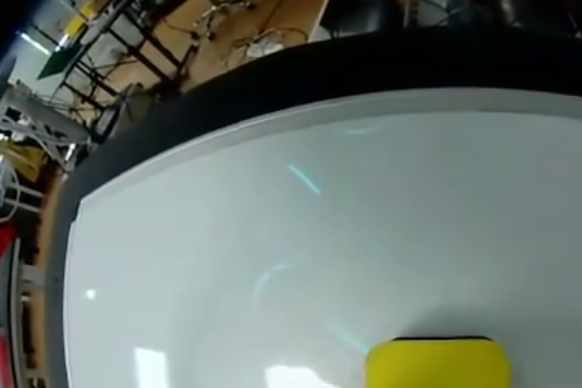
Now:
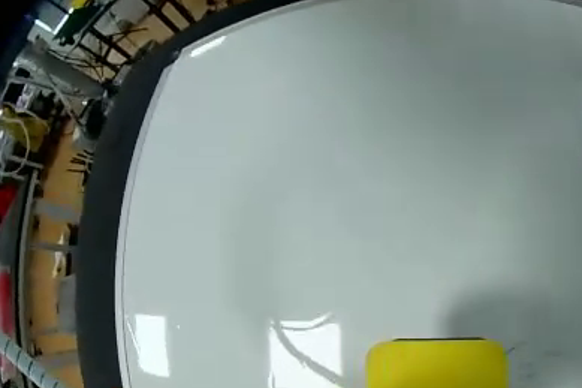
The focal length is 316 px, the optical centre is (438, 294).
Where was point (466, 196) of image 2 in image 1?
out of view
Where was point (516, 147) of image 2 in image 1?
out of view
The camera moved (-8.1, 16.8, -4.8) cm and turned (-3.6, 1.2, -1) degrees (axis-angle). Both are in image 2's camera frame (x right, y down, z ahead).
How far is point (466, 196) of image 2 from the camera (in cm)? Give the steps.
Same point in image 1: out of view, so can't triangulate
Depth by eye ≈ 17.8 cm
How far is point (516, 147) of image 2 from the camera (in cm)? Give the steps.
Same point in image 1: out of view, so can't triangulate
Depth by eye ≈ 17.8 cm
